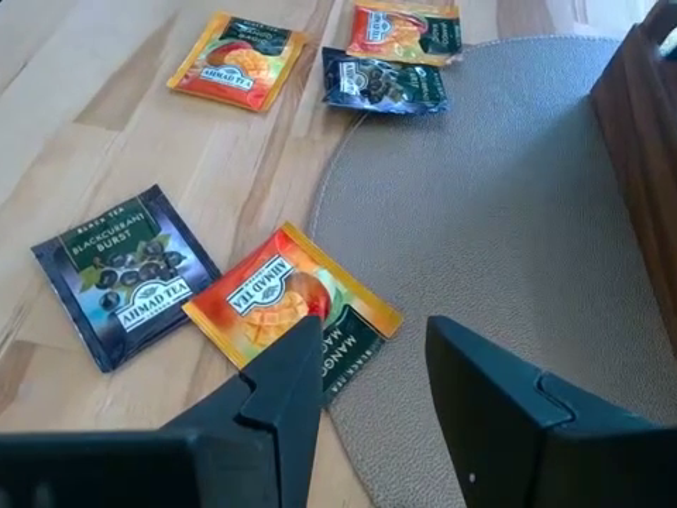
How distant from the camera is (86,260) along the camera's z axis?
21.4cm

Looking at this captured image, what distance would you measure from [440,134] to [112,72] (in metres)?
0.207

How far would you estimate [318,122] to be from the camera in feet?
0.895

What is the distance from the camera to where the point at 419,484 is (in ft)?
0.582

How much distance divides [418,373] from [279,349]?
12.9 centimetres

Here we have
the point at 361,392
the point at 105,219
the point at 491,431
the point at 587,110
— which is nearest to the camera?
the point at 491,431

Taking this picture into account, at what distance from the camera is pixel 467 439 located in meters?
0.081

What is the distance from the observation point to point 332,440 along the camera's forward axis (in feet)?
0.605

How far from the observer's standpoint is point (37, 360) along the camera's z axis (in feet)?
0.636

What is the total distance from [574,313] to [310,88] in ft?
0.651

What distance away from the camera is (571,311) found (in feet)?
0.717

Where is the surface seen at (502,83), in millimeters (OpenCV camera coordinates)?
(108, -111, 299)

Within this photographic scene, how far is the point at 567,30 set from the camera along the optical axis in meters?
0.332

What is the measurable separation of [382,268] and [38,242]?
0.555 ft

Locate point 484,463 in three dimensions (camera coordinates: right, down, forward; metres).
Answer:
(0.024, 0.034, 0.075)

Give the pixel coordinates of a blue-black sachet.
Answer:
[122,295]

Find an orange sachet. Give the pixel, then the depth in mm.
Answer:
(289, 302), 206 mm

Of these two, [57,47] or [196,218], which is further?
[57,47]
